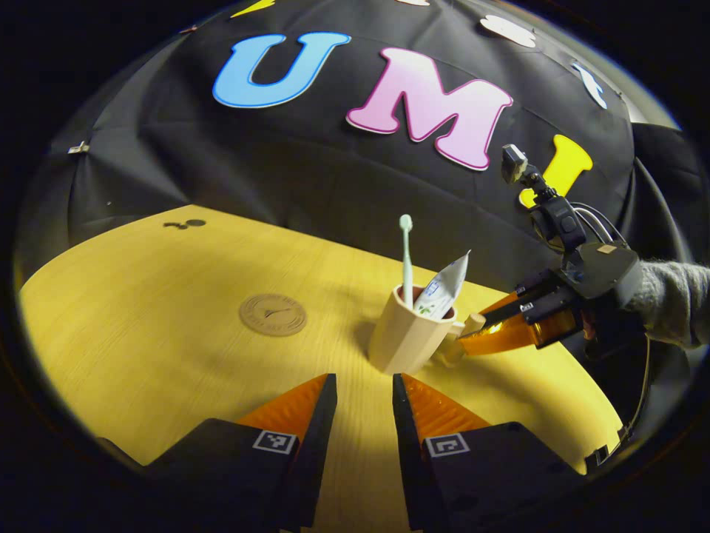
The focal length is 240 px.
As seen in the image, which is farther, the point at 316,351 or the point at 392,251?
the point at 392,251

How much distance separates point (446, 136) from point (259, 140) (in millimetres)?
438

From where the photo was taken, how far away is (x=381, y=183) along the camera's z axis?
52.0 centimetres

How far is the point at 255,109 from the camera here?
40.8 cm

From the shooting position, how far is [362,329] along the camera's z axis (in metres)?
0.32

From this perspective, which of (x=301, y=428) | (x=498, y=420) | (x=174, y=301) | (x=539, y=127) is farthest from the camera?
(x=539, y=127)

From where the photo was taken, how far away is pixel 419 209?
547 millimetres

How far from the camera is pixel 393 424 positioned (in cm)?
18.1

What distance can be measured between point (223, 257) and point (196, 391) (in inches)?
11.42

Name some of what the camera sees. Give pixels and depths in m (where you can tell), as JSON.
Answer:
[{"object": "wooden desktop", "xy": [119, 310]}, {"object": "beige cup", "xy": [407, 341], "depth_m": 0.230}, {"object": "white toothpaste tube", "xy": [442, 286], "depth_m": 0.234}, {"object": "grey sleeve", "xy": [674, 300]}, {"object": "round brown coaster", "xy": [272, 314], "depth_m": 0.296}, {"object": "pale green toothbrush", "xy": [407, 256]}]

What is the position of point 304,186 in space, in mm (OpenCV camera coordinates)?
(-125, -219, 538)

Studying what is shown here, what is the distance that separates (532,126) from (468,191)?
1.022 feet

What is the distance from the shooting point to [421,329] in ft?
0.72

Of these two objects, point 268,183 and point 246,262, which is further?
point 268,183

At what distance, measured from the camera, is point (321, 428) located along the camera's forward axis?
8.3 centimetres

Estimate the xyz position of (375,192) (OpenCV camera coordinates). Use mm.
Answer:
(46, -198, 534)

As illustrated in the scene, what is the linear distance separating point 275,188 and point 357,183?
20.7cm

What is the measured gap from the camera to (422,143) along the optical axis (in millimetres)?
456
